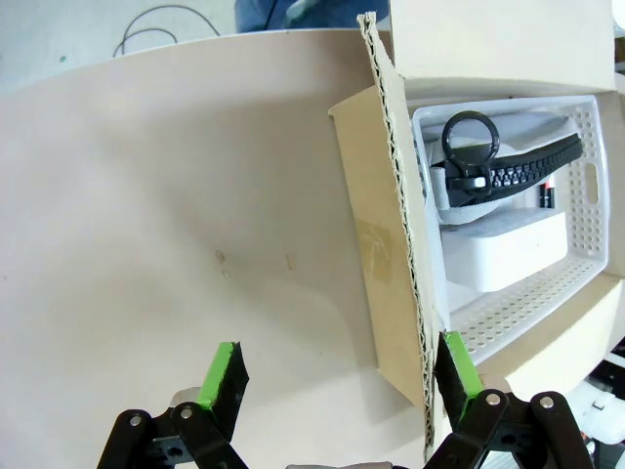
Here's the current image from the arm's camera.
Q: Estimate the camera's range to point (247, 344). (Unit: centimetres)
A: Looks like 28.9 centimetres.
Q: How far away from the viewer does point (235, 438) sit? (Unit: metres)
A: Roughly 0.298 metres from the viewpoint.
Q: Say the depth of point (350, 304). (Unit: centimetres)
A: Depth: 31.4 centimetres.
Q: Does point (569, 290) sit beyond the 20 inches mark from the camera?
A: Nope.
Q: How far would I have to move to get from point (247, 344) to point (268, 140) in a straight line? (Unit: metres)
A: Around 0.169 metres, point to point.
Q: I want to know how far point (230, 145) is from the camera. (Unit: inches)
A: Roughly 10.3 inches from the viewpoint.
